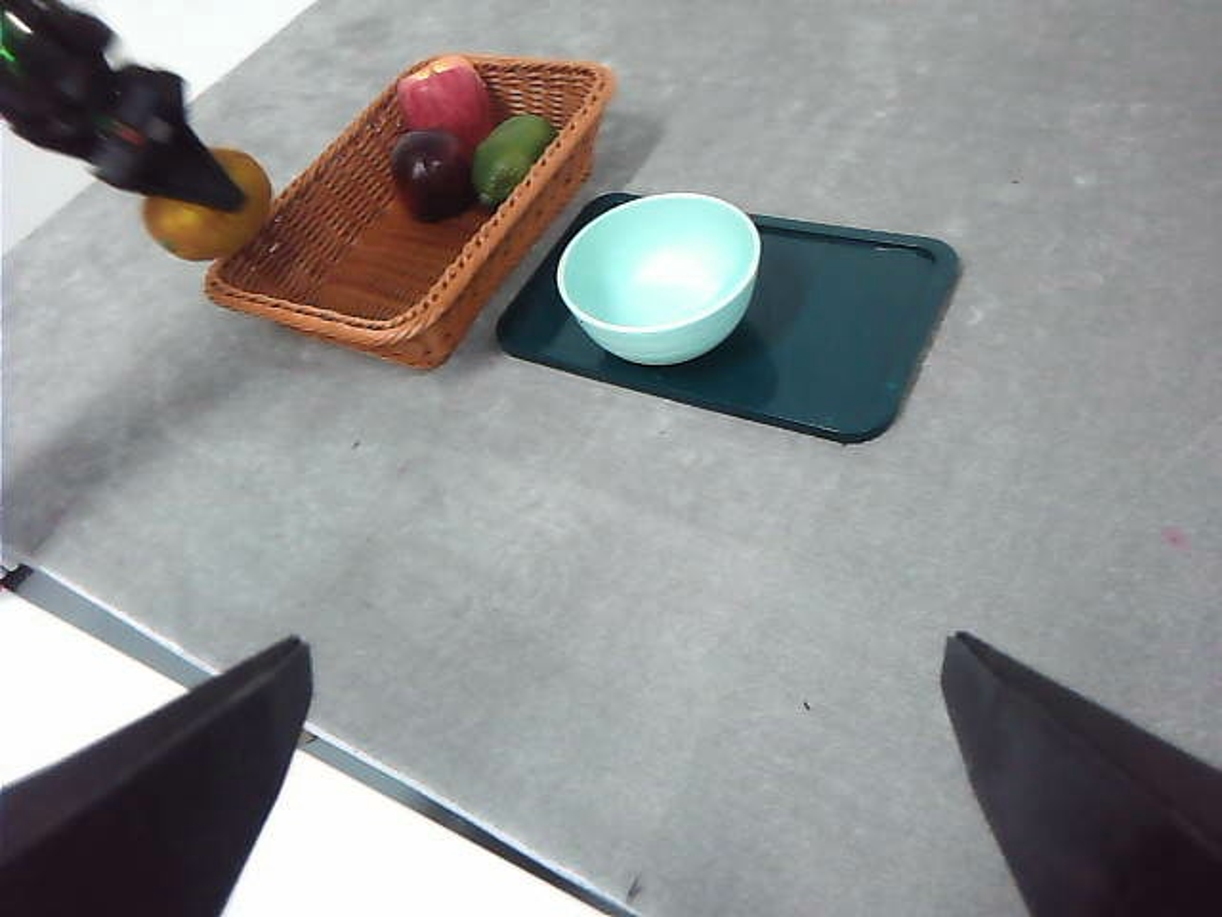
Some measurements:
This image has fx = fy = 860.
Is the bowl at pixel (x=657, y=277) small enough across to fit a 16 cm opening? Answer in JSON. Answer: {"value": true}
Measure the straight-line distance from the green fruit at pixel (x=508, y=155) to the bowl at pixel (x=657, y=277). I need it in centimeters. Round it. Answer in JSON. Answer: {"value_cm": 15}
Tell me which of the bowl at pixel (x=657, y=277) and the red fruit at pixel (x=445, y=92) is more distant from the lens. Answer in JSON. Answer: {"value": "red fruit"}
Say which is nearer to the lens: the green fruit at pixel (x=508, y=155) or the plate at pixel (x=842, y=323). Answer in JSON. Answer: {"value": "plate"}
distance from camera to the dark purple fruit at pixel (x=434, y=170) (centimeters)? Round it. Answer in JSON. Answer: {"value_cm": 62}
